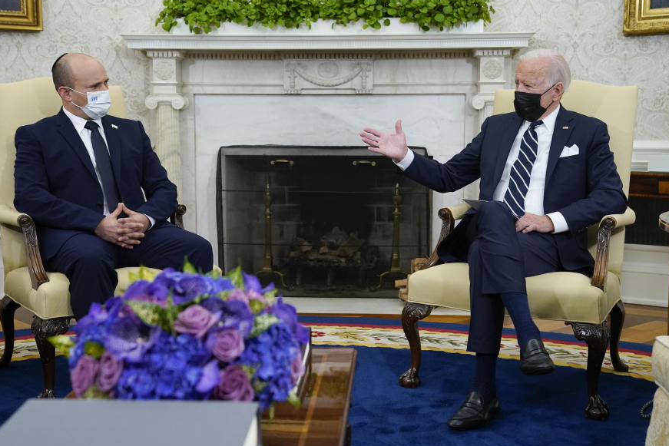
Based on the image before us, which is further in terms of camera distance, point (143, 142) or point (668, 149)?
point (668, 149)

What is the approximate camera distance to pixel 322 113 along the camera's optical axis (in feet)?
14.0

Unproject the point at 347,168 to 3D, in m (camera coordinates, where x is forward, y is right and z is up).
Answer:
(4.28, 0.08, 0.34)

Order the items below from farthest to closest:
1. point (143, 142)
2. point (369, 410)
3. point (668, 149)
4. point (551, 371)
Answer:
point (668, 149) > point (143, 142) > point (369, 410) > point (551, 371)

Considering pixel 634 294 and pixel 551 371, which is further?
pixel 634 294

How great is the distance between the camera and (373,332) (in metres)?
3.43

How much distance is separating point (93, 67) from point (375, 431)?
1.73m

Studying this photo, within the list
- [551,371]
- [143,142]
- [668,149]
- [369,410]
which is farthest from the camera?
[668,149]

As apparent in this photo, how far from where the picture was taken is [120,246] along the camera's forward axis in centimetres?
260

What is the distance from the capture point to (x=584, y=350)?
3.10m

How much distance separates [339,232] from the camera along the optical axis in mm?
4310

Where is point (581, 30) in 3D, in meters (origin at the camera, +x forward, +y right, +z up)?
(4.14, 1.47, 1.15)

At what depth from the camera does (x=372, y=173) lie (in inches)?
167

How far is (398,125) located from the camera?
8.77 ft

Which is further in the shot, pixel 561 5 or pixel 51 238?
pixel 561 5

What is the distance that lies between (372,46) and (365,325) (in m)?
1.59

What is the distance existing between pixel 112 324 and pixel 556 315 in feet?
5.24

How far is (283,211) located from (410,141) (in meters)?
0.90

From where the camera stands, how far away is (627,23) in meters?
4.03

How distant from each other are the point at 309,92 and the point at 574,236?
2.16 m

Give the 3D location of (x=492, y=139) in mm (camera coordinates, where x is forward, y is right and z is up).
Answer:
(2768, 629, 333)

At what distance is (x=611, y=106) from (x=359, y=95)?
176 cm

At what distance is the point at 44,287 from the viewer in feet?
7.63
